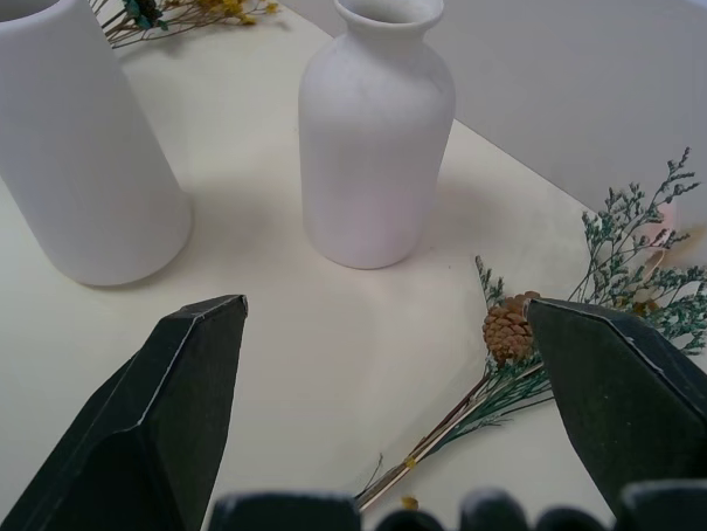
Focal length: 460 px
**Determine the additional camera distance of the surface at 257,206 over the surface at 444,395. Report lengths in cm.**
Around 7 cm

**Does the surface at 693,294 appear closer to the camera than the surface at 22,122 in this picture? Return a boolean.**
False

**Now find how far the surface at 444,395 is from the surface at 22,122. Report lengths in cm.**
Around 23 cm

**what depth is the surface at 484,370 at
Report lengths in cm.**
Around 26 cm

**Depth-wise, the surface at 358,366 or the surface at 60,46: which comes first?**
The surface at 60,46

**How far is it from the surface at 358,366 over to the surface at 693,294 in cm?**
Around 22 cm

